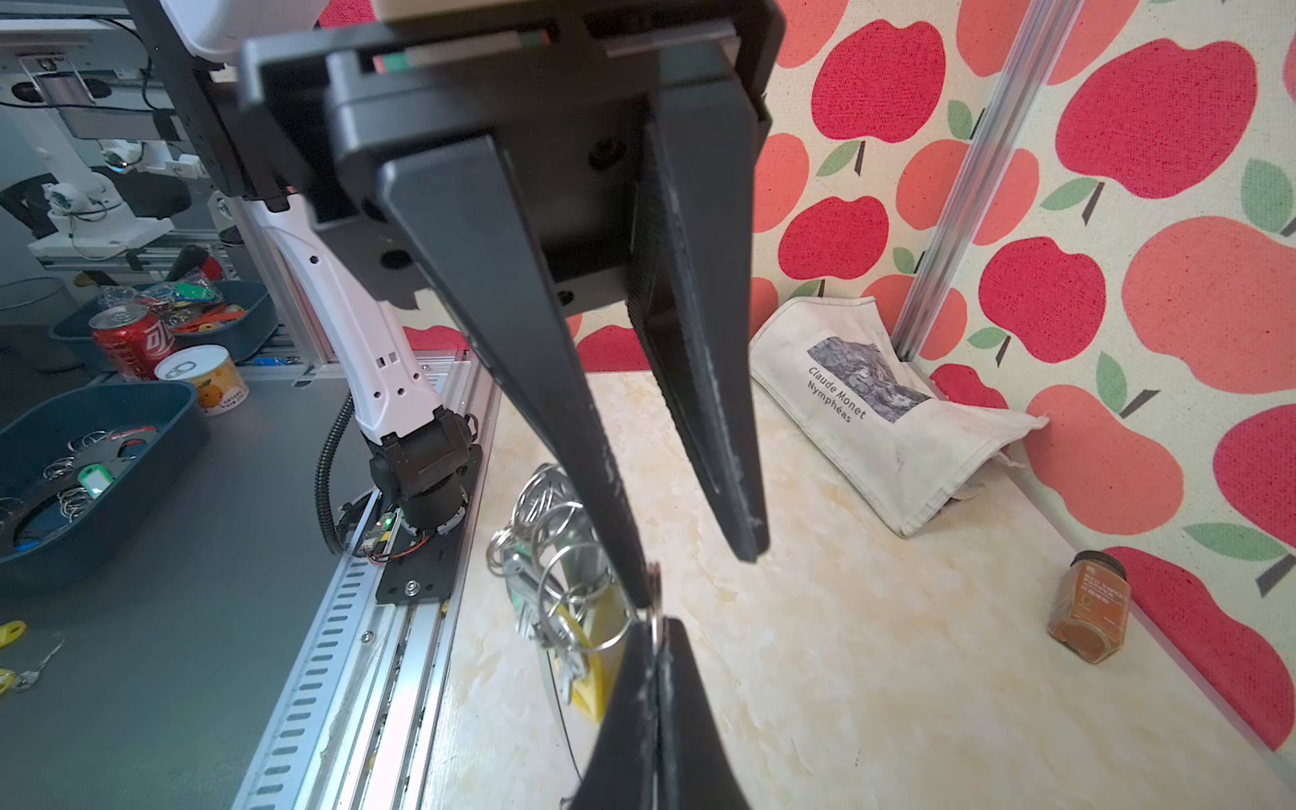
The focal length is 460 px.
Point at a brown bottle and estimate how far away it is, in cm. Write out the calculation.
Position in the image: (1091, 609)
Edge pixels: (1078, 654), (1109, 556)
Span in pixels = √((1109 - 1078)² + (654 - 556)²) = 103 px
True span ≈ 10.7 cm
Depth = focal length × true span / span in pixels = 460 × 10.7 / 103 = 47.8 cm
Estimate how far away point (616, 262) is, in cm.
12.2
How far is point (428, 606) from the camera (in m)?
0.451
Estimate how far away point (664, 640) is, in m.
0.085
